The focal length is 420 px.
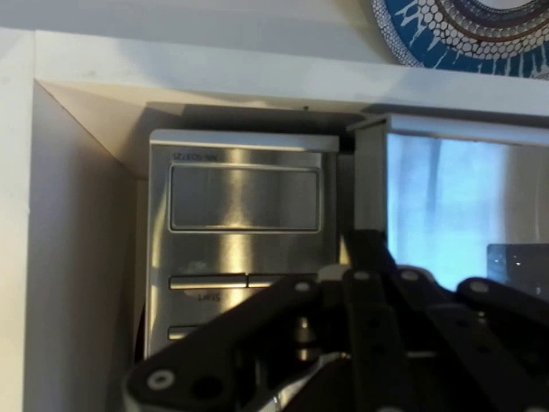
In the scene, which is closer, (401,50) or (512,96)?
(512,96)

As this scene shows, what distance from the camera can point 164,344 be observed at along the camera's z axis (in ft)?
0.595

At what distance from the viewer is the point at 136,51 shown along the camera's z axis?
0.171m

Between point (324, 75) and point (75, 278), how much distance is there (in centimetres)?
17.1

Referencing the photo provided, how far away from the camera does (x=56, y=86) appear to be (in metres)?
0.170

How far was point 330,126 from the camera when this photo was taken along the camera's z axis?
22.6 cm

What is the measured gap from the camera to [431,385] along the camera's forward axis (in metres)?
0.086

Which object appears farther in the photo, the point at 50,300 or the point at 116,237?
the point at 116,237

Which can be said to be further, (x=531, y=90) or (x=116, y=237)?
(x=116, y=237)

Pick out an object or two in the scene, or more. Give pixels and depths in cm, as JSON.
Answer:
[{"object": "control strip", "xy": [239, 252], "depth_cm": 18.6}, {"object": "rectangular gray button", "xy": [208, 281], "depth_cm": 18.2}]

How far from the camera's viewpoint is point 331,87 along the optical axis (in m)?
0.188

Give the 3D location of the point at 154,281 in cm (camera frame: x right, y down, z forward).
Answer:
(-5.1, 3.2, 18.1)

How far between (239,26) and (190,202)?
0.477 metres

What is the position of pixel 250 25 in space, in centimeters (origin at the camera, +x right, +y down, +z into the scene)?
(-3.4, -25.4, 59.3)

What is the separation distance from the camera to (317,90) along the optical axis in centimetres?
18.6

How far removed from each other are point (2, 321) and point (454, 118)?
0.709 ft

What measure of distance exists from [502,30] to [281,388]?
674mm

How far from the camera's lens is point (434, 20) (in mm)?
593
